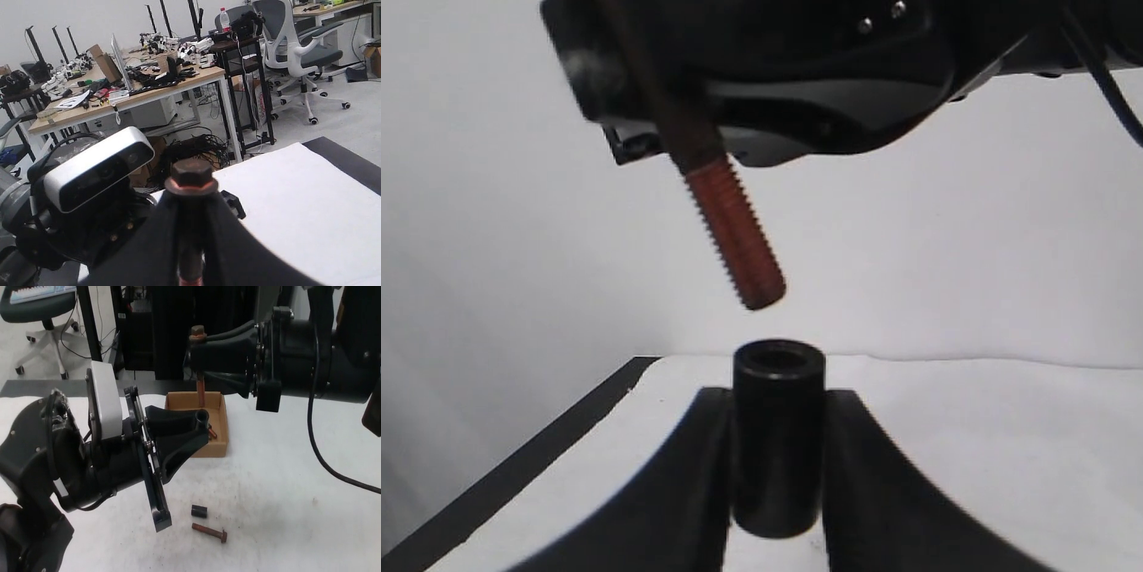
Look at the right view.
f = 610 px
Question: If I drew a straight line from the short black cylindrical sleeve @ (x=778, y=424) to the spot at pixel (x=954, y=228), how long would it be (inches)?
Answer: 22.7 inches

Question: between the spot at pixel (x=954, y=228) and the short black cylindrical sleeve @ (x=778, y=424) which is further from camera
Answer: the spot at pixel (x=954, y=228)

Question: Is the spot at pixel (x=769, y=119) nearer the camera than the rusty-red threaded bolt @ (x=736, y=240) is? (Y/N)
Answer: N

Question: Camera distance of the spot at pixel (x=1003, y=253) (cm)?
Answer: 63.7 centimetres

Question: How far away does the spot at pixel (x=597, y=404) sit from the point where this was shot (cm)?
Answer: 76.1 centimetres

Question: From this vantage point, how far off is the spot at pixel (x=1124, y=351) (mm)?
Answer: 642 millimetres

